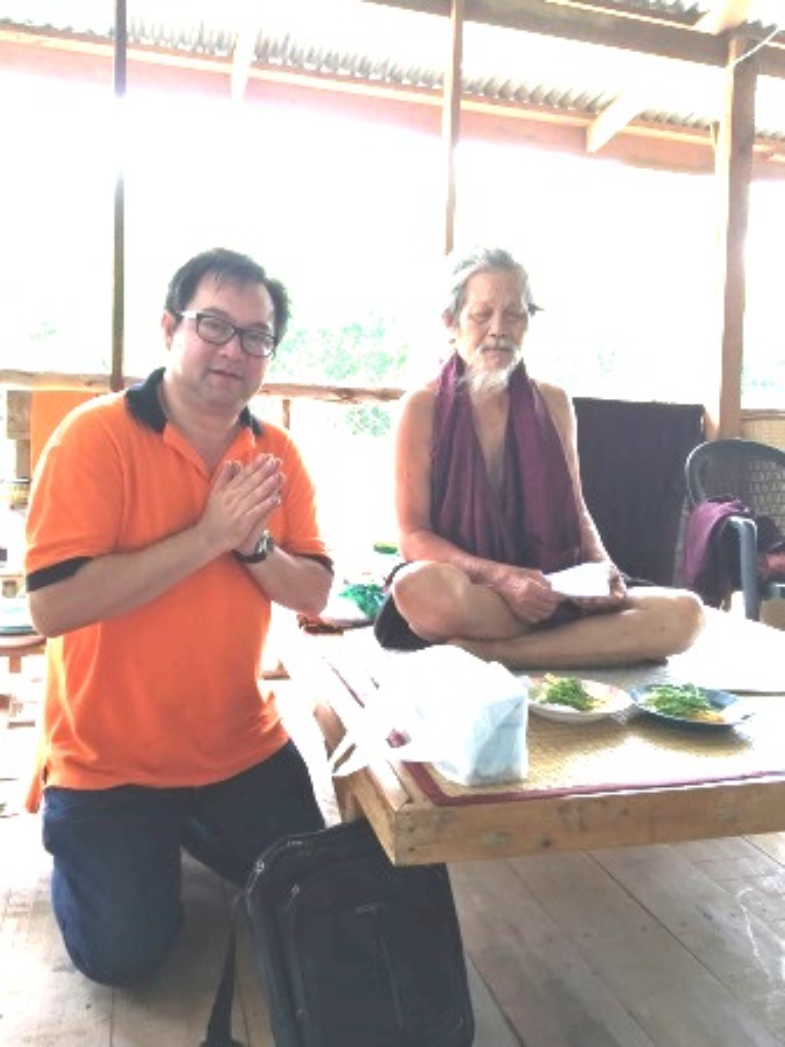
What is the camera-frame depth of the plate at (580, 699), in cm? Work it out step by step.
Opposite edges: (528, 696), (632, 705)
Actual size across the view: about 17.0 cm
Size in the image = sqrt((632 - 528)^2 + (705 - 696)^2) = 104 px
Focal length: about 880 px
Depth = focal length * actual size / size in the image = 880 * 17.0 / 104 = 143.8 cm
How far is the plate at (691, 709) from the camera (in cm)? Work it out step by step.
Opposite edges: (631, 695), (752, 714)
Actual size across the view: about 19.7 cm
Size in the image = sqrt((752 - 631)^2 + (714 - 695)^2) = 122 px
Depth = focal length * actual size / size in the image = 880 * 19.7 / 122 = 142.1 cm
